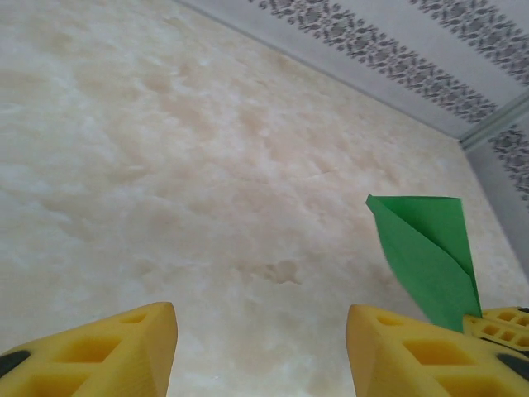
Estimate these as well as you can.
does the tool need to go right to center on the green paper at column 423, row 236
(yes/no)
yes
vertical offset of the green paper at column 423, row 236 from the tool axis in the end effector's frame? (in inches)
2.6 down
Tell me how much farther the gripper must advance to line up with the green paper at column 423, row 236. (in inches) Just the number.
5.9
